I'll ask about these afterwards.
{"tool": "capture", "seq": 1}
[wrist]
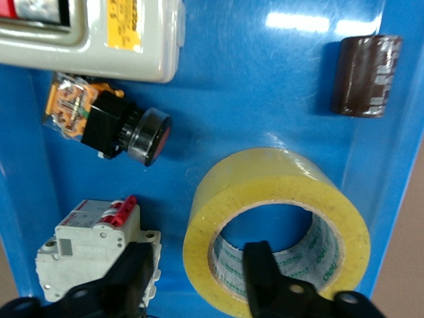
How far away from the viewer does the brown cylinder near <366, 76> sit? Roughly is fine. 14 centimeters
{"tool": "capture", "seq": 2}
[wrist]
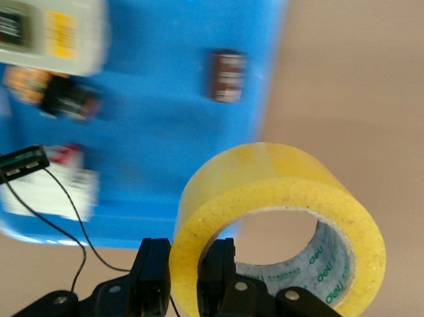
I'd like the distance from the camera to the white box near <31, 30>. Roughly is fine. 20 centimeters
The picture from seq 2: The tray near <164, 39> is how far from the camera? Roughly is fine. 25 centimeters
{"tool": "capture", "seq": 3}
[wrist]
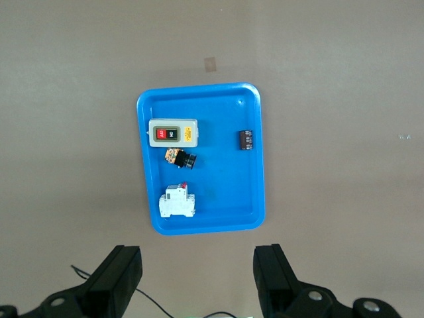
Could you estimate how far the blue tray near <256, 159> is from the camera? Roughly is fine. 58 centimeters
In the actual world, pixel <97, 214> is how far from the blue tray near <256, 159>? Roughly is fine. 40 centimeters
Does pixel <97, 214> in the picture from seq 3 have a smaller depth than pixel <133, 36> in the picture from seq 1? no
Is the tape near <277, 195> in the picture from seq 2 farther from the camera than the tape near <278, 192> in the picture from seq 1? no
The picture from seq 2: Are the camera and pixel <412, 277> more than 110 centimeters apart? no
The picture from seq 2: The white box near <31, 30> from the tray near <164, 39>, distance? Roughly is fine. 10 centimeters
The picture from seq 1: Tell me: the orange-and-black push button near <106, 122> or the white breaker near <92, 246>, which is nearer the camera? the orange-and-black push button
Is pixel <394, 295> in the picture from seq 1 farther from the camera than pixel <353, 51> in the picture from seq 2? no
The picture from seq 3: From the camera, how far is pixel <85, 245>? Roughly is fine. 64 centimeters
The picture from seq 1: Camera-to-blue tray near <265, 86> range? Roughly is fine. 16 centimeters
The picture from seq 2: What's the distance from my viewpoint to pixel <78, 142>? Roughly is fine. 30 centimeters
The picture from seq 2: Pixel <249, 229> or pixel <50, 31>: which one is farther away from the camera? pixel <249, 229>
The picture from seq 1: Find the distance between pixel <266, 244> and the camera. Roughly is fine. 14 centimeters
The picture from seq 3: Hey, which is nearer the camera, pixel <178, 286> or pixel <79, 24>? pixel <79, 24>
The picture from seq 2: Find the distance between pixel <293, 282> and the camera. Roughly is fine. 17 centimeters
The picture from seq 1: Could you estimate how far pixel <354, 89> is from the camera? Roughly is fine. 14 centimeters
